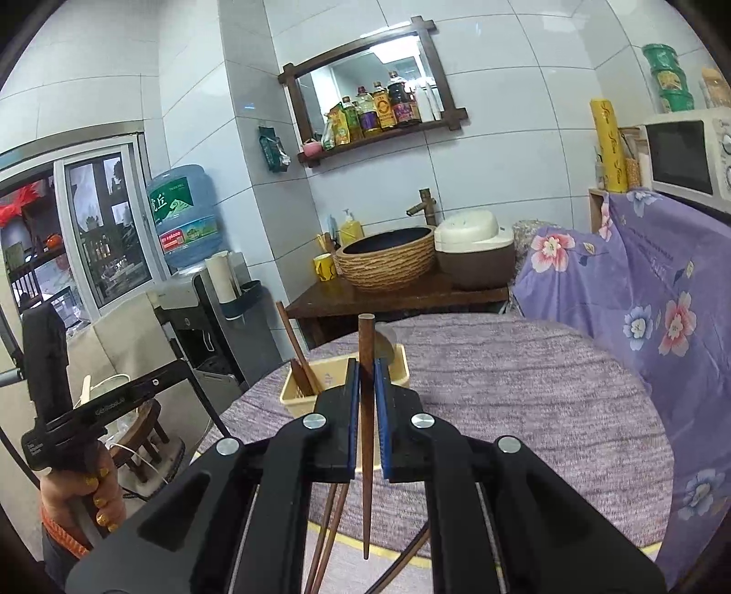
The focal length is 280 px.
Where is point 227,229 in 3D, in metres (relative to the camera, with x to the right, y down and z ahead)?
(-0.575, -0.273, 1.042)

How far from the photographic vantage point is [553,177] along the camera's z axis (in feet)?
2.982

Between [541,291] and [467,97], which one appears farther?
[467,97]

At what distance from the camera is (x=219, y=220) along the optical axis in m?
1.038

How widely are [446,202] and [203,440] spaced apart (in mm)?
1172

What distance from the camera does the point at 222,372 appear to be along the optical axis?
100.9cm

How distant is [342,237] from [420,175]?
445 mm

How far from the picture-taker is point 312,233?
1284 mm

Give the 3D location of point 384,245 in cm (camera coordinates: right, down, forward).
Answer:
(7.7, -20.7, 115.5)

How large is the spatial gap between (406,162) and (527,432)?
1.098m

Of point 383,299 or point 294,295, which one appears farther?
point 294,295

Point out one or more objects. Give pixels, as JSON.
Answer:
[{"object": "brown wooden chopstick", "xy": [367, 439]}, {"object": "purple floral cover", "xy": [663, 293]}]

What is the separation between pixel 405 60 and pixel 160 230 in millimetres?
1227

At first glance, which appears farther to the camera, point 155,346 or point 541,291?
point 155,346

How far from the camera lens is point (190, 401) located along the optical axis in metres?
1.034

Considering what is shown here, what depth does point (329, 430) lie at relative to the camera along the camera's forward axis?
7.3 centimetres

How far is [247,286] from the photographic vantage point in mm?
1025

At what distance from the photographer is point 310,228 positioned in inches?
50.03
